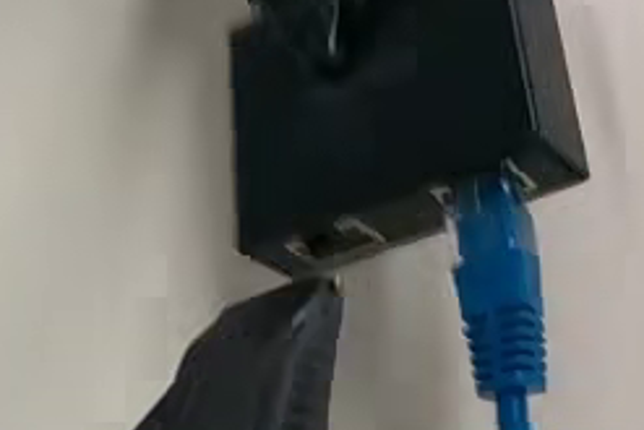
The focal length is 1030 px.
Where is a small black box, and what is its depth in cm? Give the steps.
Position in the image: (449, 95)
Edge pixels: (236, 148), (558, 35)
Span in the image = √((558 − 236)² + (148 − 35)²) = 341 px
Physical span ≈ 5.8 cm
Distance = focal length × physical span / span in the image = 1030 × 5.8 / 341 = 17.5 cm
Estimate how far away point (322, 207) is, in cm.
16.7
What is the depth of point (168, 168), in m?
0.235
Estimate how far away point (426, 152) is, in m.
0.161
